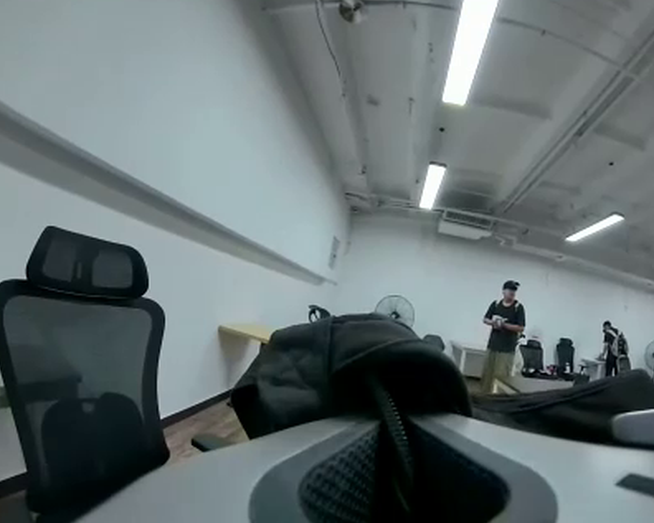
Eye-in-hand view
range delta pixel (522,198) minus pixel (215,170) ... 4.7 ft
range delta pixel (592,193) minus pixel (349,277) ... -7.4 ft
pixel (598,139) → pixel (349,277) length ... 14.0 ft
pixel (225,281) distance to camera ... 6.6 ft
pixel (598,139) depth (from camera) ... 5.3 ft
